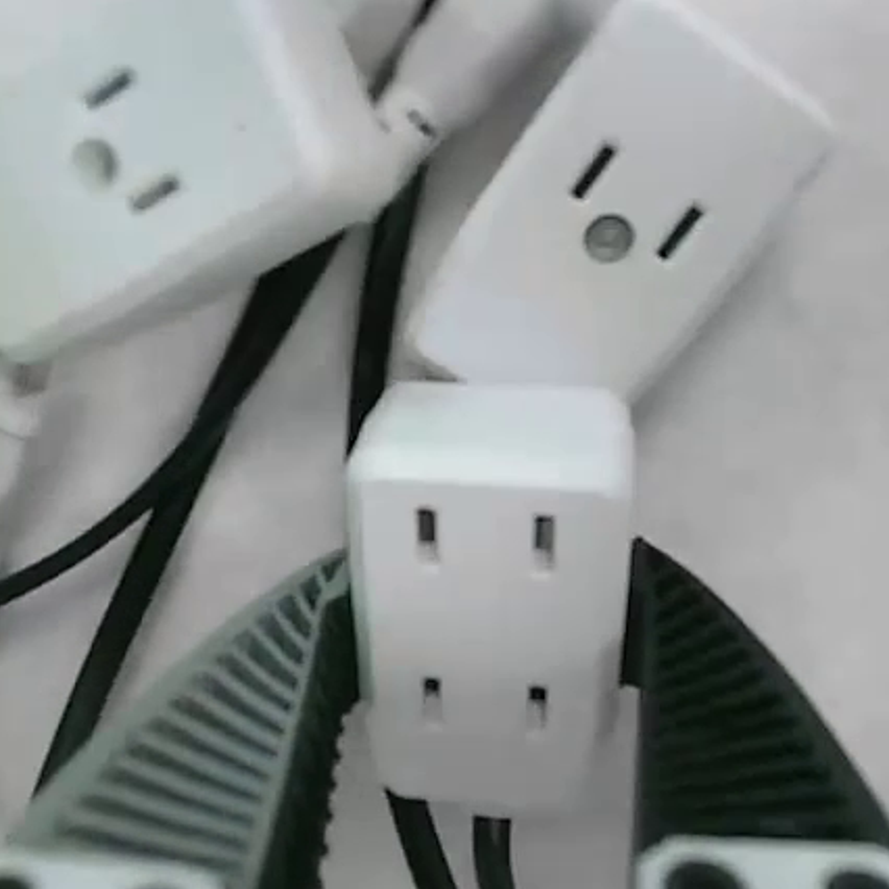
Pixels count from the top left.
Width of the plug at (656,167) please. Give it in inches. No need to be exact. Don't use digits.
One inch.

